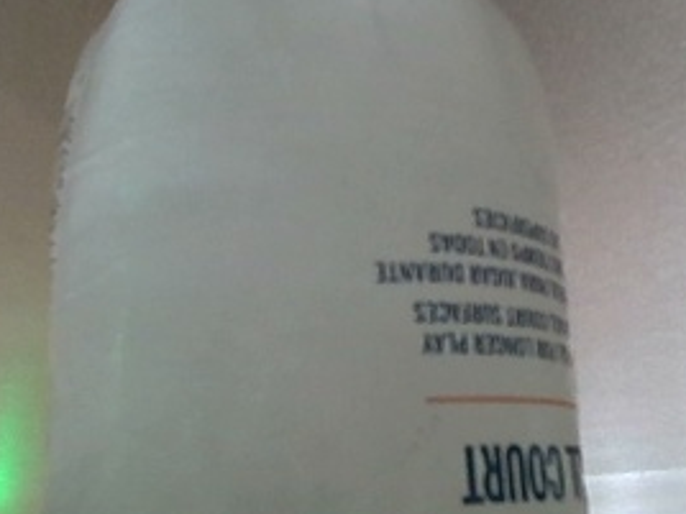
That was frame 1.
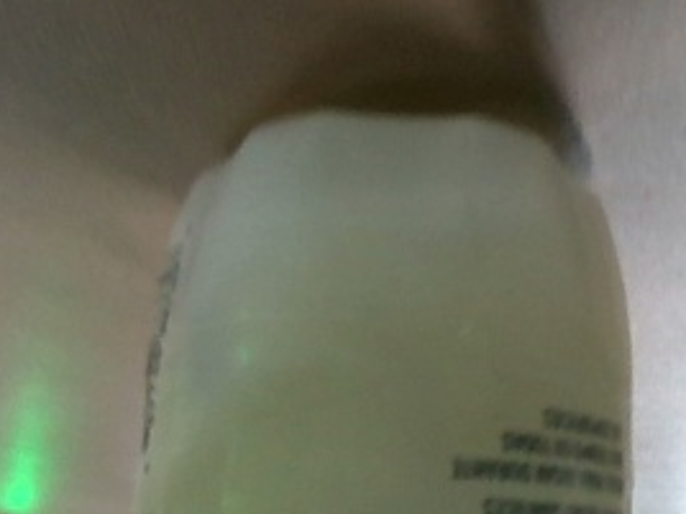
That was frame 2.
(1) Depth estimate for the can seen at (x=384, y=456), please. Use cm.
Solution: 11.7
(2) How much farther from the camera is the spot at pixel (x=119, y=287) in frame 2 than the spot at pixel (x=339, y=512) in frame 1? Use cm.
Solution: 13.1
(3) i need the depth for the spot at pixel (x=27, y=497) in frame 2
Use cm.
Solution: 59.3
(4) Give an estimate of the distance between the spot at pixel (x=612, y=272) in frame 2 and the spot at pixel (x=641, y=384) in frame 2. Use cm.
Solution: 16.5
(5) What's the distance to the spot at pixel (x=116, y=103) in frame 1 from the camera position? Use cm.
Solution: 12.3
